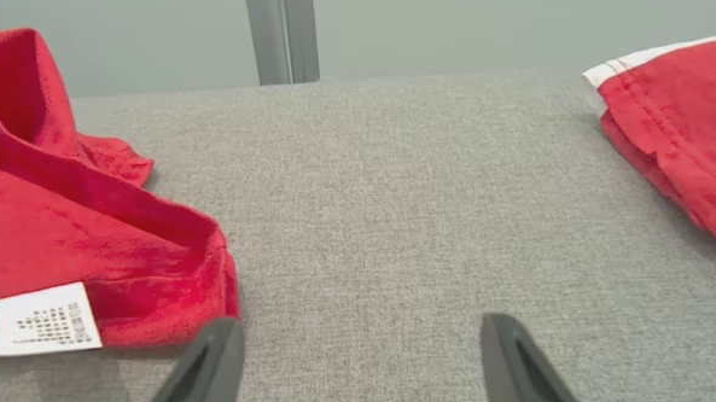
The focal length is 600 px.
Depth reading at the surface at (349, 207)?
260 millimetres
What depth does the camera see the surface at (237, 48) at?
708 millimetres
Tell me which of the surface at (179, 54) and the surface at (58, 269) is more distant from the lens.
the surface at (179, 54)
How far is the surface at (562, 168) from me, looking through this camera?
284 millimetres
Based on this photo, what's the distance between the surface at (58, 269) and the surface at (349, 207)?
120 millimetres
